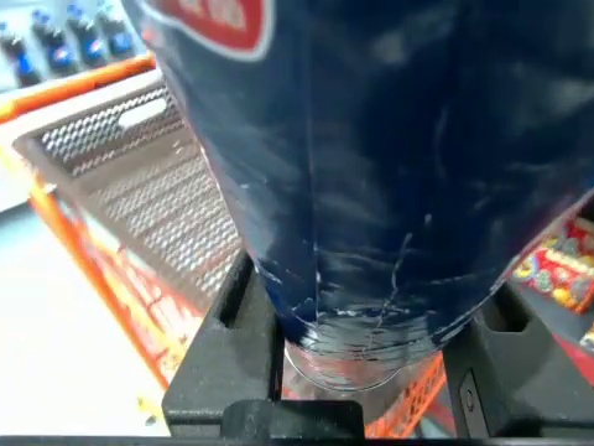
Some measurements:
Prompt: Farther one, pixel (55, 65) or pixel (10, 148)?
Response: Pixel (55, 65) is further away.

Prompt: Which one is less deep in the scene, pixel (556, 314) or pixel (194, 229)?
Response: Pixel (194, 229), I think.

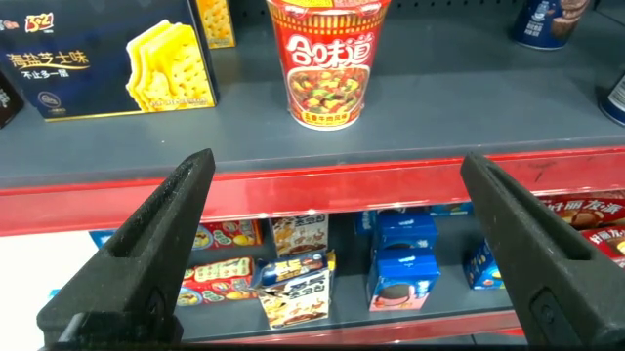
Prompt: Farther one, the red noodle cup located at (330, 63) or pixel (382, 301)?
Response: Pixel (382, 301) is further away.

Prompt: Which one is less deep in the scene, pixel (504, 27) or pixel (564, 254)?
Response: Pixel (564, 254), I think.

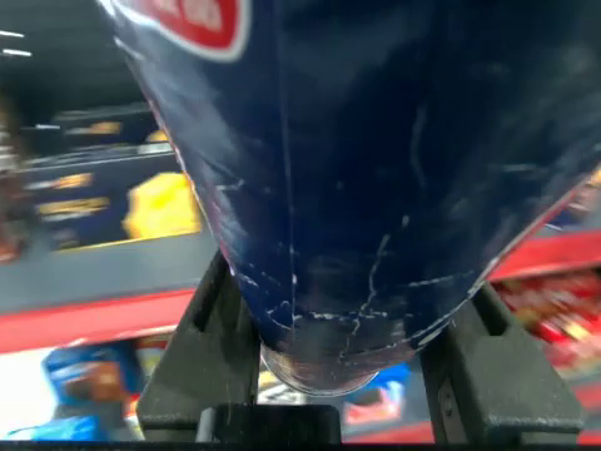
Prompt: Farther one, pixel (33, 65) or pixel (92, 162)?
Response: Pixel (33, 65) is further away.

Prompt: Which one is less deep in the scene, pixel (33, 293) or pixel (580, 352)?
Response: Pixel (33, 293), I think.

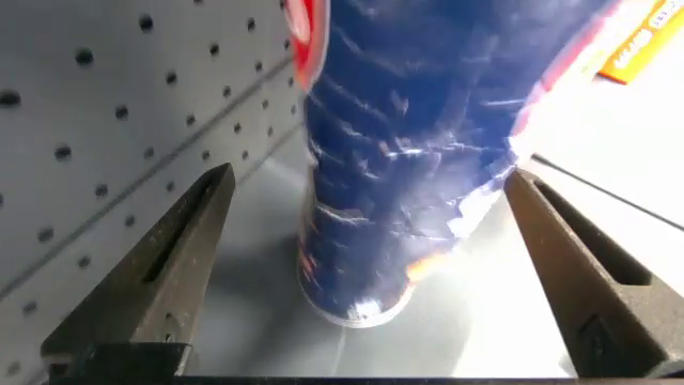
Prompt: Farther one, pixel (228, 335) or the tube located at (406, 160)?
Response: Pixel (228, 335) is further away.

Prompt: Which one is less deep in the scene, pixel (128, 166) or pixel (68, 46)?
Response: Pixel (68, 46), I think.

